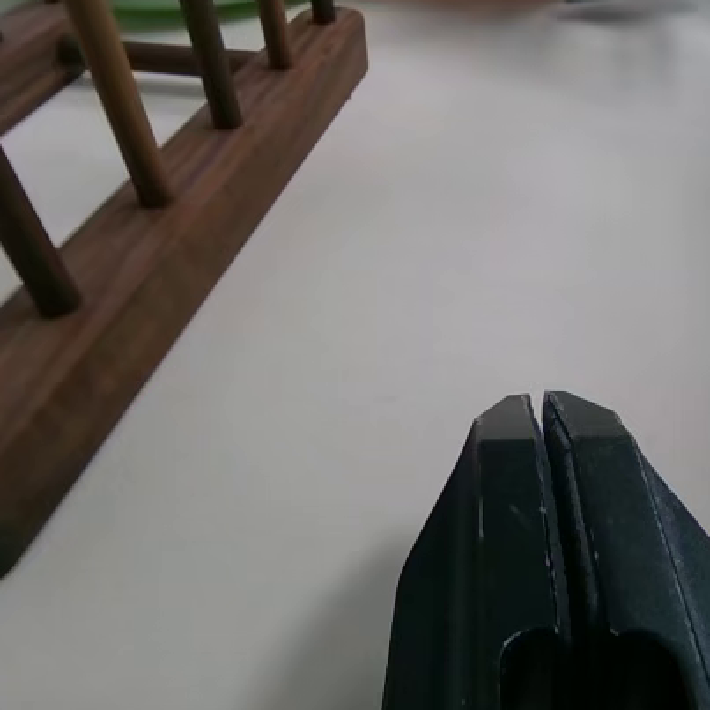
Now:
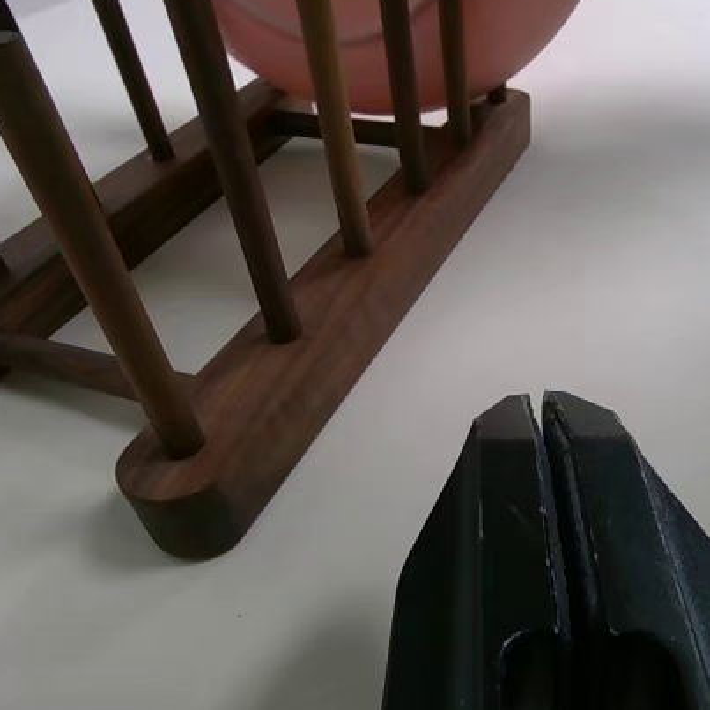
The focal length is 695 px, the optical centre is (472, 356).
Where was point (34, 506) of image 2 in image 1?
out of view
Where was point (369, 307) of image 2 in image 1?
[171, 266]
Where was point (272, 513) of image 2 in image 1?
[59, 525]
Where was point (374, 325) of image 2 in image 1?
[181, 286]
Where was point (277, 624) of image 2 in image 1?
[64, 665]
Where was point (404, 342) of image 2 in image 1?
[223, 304]
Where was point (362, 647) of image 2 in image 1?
[171, 679]
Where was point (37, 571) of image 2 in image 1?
out of view
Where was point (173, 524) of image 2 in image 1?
out of view
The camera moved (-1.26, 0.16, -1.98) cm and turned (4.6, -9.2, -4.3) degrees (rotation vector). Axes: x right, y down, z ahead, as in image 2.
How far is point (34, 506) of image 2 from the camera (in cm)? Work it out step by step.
Match in image 1: out of view, so can't triangulate
Estimated depth ≈ 15.4 cm
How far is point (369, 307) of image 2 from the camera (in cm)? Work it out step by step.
Match in image 1: (171, 266)
Lens distortion: small
Without the rotation = (171, 266) rotated by (-4.6, 9.2, 4.3) degrees = (303, 309)
Parallax in x = 303 - 369 = -66 px
Pixels from centre = 303 - 472 = -169 px
Depth = (focal length · move right - pixels from centre · move ahead) / parallax = (695 · (-1.26) - (-169) · (-1.98)) / (-66) = (-875.7 - 334.62) / (-66) = -1210.32 / (-66) = 18.3 cm
